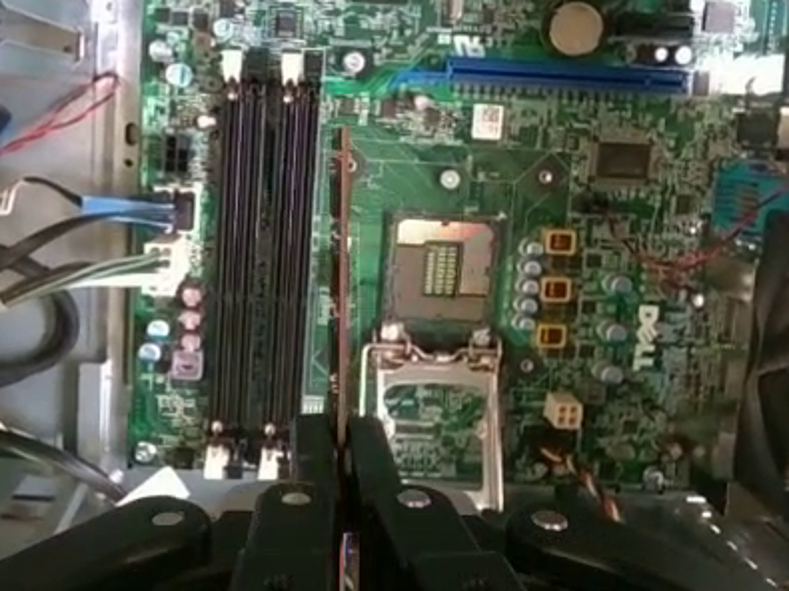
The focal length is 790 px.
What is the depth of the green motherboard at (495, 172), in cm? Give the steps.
Actual size ≈ 22.3 cm
Edge pixels: (142, 145), (713, 190)
Apparent size = √((713 - 142)² + (190 - 145)²) = 573 px
Distance = focal length · actual size / apparent size = 790 · 22.3 / 573 = 30.7 cm
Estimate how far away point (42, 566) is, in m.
0.09
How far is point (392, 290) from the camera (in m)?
0.30
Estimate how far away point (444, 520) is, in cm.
10.8
